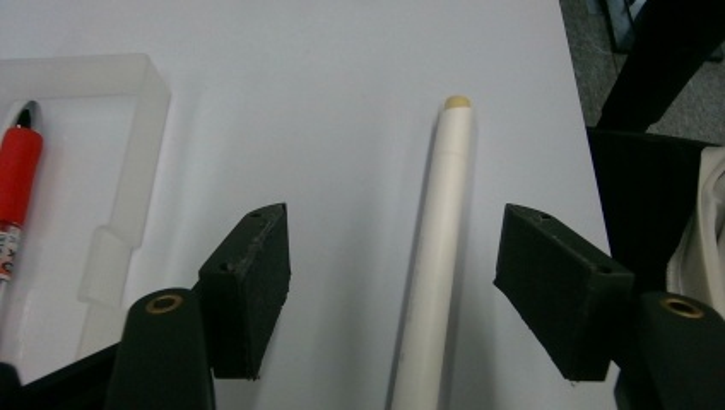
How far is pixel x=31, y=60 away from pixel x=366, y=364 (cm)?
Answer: 17.1 cm
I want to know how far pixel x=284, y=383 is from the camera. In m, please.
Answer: 0.111 m
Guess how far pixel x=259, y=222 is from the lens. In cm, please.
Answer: 8.4 cm
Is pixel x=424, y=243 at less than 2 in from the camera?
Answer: No
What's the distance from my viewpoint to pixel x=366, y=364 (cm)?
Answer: 11.3 cm
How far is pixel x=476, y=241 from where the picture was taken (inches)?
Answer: 5.1 in
